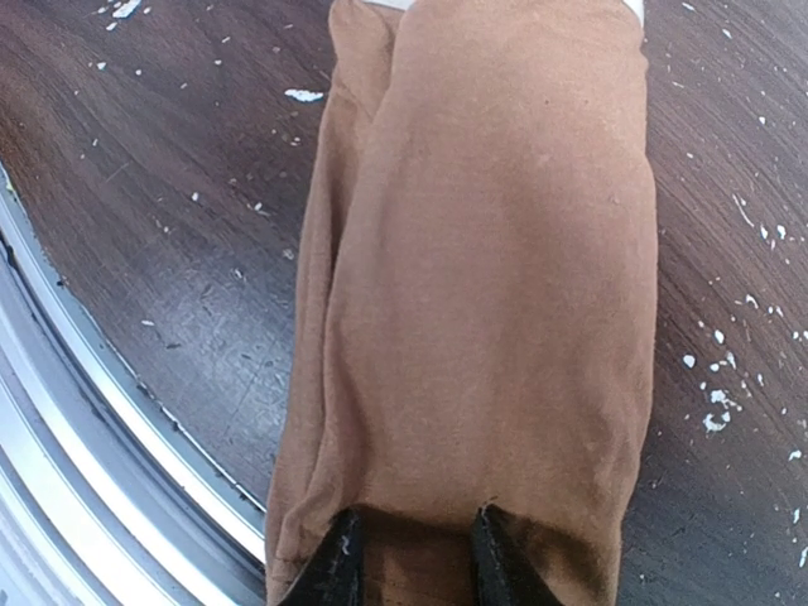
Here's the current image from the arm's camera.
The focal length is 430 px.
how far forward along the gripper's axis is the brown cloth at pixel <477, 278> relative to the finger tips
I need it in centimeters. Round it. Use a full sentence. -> Moving straight along its axis, the tool tip reaches the level of the brown cloth at pixel <477, 278> after 2 centimeters.
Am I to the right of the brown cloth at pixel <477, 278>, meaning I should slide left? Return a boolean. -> false
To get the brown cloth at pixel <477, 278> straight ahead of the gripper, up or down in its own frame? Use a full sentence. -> For pointing at the brown cloth at pixel <477, 278>, the required vertical shift in the gripper's own frame is up.
